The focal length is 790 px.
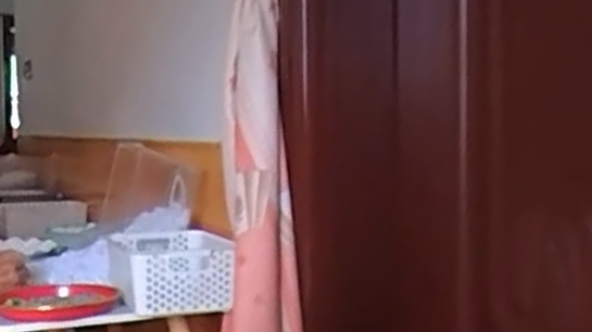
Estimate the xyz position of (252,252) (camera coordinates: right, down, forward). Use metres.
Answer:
(-0.073, 0.144, 1.310)

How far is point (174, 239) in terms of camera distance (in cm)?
156.4

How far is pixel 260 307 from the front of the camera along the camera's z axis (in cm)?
134.8

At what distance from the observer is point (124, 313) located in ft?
4.400

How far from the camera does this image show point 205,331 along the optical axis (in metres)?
1.401

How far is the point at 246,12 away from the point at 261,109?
159 mm

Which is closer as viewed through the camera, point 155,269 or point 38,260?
point 155,269

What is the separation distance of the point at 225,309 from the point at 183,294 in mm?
81

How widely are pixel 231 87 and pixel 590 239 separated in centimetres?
63.5

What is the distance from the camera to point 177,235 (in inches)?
61.44

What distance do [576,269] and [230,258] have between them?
1.813ft

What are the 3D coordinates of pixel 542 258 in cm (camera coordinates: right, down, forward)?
(33.8, 12.8, 110.2)

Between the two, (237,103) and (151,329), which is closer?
(237,103)

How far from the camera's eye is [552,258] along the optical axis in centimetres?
108.7

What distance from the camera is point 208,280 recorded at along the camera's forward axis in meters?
1.326

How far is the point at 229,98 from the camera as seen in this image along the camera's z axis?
1376 mm

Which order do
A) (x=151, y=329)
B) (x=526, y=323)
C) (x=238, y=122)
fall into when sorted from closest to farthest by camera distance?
1. (x=526, y=323)
2. (x=238, y=122)
3. (x=151, y=329)

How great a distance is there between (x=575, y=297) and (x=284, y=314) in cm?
48.5

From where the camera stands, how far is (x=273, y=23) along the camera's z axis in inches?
50.15

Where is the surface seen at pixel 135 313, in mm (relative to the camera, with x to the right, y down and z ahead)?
(-272, 249, 1320)

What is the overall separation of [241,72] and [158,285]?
0.385m

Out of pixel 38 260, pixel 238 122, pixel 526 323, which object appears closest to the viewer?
pixel 526 323
